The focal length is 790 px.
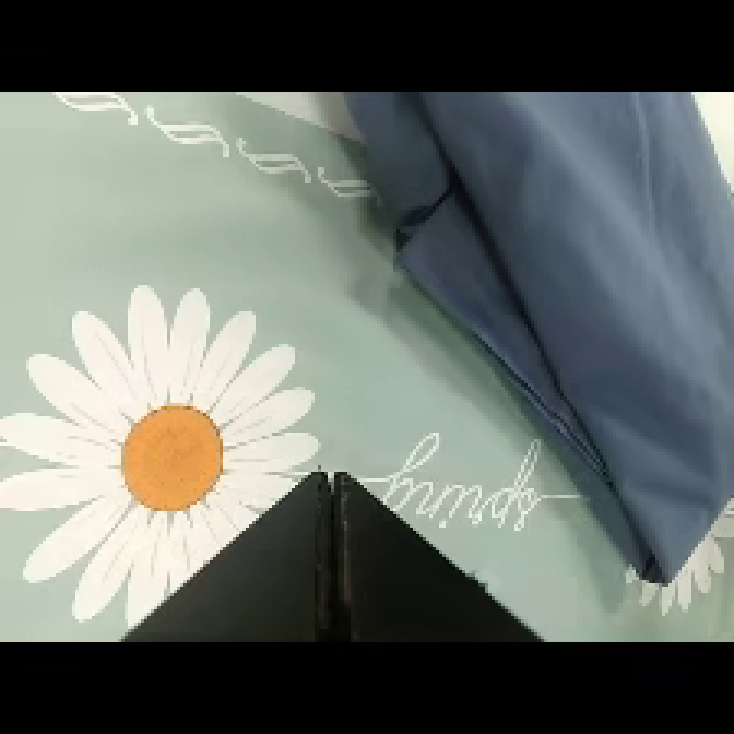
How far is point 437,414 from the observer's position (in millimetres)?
344

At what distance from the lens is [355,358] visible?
318mm

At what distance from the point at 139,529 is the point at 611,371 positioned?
0.21 metres

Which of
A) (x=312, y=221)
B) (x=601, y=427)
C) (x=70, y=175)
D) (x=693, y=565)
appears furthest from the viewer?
(x=693, y=565)

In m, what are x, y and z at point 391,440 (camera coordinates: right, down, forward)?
(0.021, 0.026, 0.331)

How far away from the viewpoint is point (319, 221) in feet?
1.00

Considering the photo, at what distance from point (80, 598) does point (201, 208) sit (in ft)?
0.46

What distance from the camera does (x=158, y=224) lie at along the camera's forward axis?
270 mm

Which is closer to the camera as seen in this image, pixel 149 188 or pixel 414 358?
pixel 149 188

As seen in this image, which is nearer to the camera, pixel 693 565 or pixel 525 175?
pixel 525 175

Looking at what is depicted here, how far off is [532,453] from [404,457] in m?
0.08

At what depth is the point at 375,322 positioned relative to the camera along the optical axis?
322 mm

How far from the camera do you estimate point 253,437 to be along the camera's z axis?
0.29 m

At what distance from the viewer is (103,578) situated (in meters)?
0.27

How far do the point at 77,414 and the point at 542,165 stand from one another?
18.9 centimetres

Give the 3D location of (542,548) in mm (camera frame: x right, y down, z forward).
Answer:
(98, 83, 387)

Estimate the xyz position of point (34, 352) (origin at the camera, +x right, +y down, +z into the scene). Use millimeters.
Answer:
(-98, -9, 250)

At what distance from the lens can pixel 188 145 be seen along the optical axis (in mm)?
273

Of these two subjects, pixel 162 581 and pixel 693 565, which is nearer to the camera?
pixel 162 581

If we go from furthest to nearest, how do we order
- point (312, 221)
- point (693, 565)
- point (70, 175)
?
1. point (693, 565)
2. point (312, 221)
3. point (70, 175)

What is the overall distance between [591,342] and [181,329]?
6.93 inches

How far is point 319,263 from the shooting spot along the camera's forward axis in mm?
306

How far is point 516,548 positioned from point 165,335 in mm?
202
